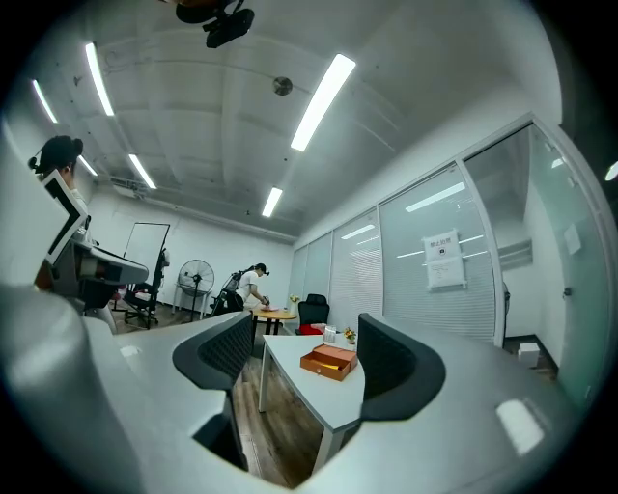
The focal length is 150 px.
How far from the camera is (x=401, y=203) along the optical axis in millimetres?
1455

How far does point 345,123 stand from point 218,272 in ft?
13.86

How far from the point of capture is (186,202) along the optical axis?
3.53 meters

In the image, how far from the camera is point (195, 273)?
2.63 m

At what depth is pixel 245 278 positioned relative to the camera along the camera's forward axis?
2154mm

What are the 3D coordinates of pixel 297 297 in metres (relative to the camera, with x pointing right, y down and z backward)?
(-0.167, 0.887, -2.368)

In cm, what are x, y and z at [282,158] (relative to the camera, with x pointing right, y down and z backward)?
(-50.9, -173.2, -266.8)

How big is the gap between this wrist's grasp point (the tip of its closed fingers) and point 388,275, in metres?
1.61

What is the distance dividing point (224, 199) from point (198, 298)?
9.856 feet

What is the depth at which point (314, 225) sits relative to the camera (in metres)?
3.45

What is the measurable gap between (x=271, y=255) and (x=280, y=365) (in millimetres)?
3749

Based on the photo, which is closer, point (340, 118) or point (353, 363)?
point (353, 363)

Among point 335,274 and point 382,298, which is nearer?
point 382,298

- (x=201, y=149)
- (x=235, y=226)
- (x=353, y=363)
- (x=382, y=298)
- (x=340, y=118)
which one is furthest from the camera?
(x=235, y=226)

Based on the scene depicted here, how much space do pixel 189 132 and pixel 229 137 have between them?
89.5 cm

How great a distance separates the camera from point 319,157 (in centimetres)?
248.4

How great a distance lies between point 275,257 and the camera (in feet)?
14.00

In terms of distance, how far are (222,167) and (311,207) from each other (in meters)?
2.45

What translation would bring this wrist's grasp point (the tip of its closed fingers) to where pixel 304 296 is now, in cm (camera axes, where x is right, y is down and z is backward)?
(-6.3, 108.2, -298.5)

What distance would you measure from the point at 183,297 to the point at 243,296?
2.45 metres

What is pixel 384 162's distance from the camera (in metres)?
1.76

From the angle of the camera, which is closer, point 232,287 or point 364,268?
point 364,268

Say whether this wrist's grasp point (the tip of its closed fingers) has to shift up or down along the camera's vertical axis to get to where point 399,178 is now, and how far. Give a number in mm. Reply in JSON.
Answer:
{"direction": "up", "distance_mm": 860}

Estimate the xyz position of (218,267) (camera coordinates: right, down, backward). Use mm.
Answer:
(-2367, 610, -3518)

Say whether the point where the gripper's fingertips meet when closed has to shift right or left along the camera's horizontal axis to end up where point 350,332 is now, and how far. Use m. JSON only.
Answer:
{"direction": "right", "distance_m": 0.333}

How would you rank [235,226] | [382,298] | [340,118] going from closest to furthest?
[382,298], [340,118], [235,226]

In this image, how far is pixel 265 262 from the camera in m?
4.09
